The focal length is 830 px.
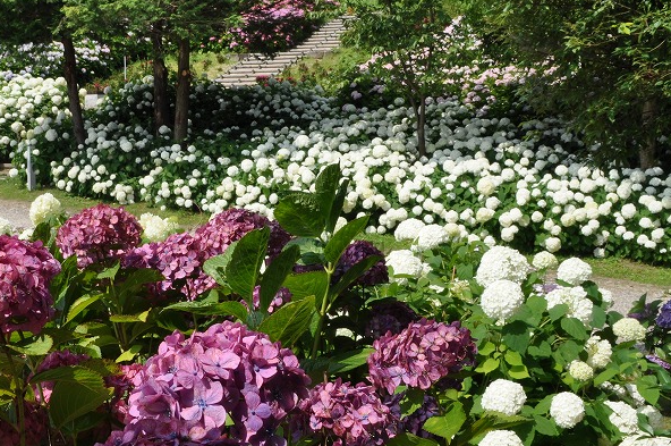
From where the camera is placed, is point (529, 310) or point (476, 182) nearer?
point (529, 310)

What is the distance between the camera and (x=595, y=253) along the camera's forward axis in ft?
29.3

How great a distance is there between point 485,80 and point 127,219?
11852 millimetres

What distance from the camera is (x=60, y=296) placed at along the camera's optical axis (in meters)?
1.77

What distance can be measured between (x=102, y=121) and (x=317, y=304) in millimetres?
12093

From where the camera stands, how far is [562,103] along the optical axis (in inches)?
394

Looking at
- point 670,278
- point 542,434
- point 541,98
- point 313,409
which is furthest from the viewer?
point 541,98

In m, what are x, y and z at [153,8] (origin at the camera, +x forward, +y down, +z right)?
(10.45, -2.79, -2.36)

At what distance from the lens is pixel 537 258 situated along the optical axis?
4.33 meters

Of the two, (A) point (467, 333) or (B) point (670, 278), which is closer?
(A) point (467, 333)

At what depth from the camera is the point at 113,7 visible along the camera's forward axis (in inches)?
414

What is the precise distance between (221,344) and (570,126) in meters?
9.24

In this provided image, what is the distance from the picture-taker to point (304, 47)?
21.8 meters

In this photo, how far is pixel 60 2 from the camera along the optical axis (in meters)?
11.6

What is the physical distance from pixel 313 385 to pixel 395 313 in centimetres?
44

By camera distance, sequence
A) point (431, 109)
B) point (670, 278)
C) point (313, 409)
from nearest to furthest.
point (313, 409)
point (670, 278)
point (431, 109)

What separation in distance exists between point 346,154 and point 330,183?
28.8 feet

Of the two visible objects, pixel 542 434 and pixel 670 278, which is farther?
pixel 670 278

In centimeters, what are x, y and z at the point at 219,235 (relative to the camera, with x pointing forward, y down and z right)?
(210, 3, -30)

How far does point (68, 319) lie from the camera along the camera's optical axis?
1702mm

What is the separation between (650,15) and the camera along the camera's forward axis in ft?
26.2

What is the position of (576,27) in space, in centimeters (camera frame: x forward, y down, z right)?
(859, -198, 242)

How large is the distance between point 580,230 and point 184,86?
20.1ft
